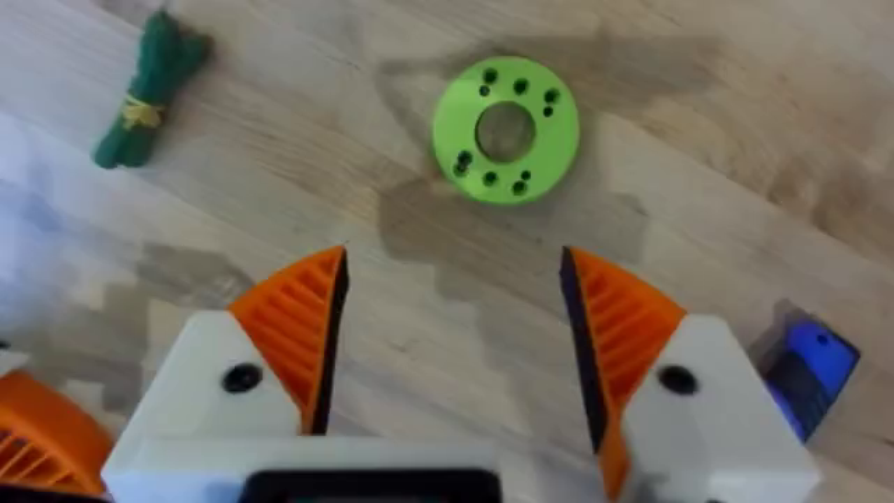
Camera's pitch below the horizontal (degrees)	73
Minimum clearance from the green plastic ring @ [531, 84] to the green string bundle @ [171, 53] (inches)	5.7
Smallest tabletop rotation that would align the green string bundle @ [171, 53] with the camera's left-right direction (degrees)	62
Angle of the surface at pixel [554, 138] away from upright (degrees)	90
